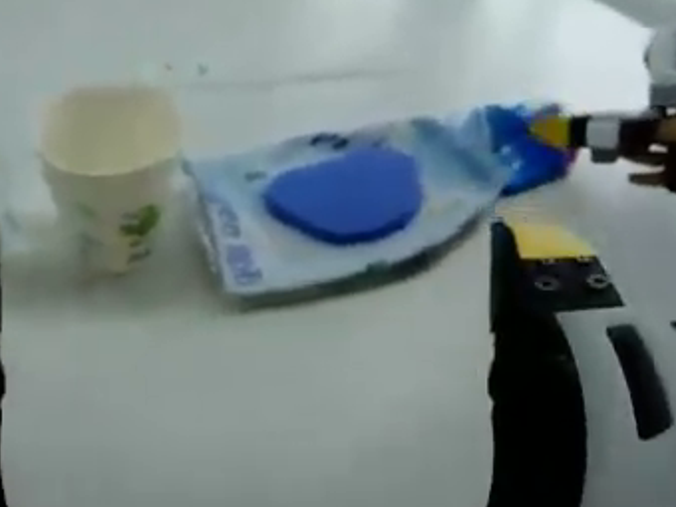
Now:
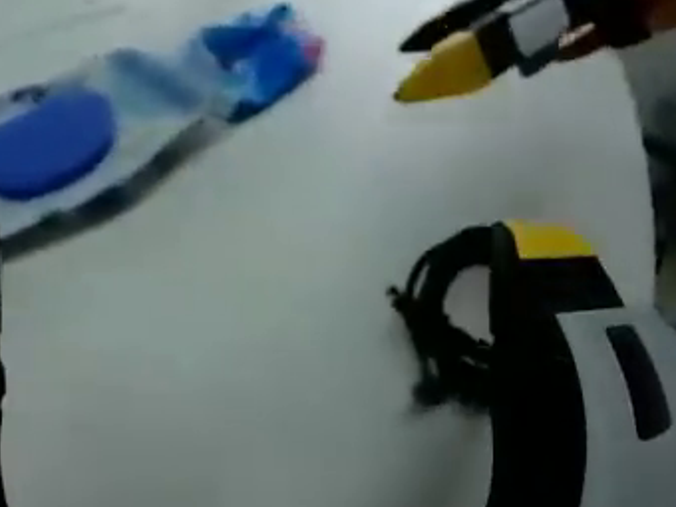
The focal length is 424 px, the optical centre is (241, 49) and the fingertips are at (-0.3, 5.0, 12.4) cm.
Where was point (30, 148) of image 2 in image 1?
[342, 195]
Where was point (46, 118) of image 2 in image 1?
[355, 169]
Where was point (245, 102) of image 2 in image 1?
[509, 184]
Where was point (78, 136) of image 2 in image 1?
[391, 193]
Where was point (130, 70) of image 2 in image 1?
[430, 138]
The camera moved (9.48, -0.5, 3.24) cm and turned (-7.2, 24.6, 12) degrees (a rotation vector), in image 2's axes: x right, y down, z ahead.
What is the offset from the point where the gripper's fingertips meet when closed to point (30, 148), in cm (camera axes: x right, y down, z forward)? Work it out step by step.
In image 1: (342, 195)
Lens distortion: too large to triangulate
Depth ≈ 22.5 cm
Right of the camera ≈ -12.6 cm
Down from the camera ≈ 5.9 cm
From the fingertips = (right, down, depth) - fingertips = (-12.6, 5.9, 22.5) - (-0.3, 5.0, 12.4) = (-12.3, 0.9, 10.1) cm
If I closed now, would that point be between the fingertips? no
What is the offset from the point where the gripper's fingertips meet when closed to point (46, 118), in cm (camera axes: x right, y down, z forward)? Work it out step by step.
In image 1: (355, 169)
Lens distortion: too large to triangulate
Depth ≈ 25.1 cm
Right of the camera ≈ -12.6 cm
Down from the camera ≈ 4.5 cm
From the fingertips = (right, down, depth) - fingertips = (-12.6, 4.5, 25.1) - (-0.3, 5.0, 12.4) = (-12.3, -0.5, 12.7) cm
If I closed now, would that point be between the fingertips? no
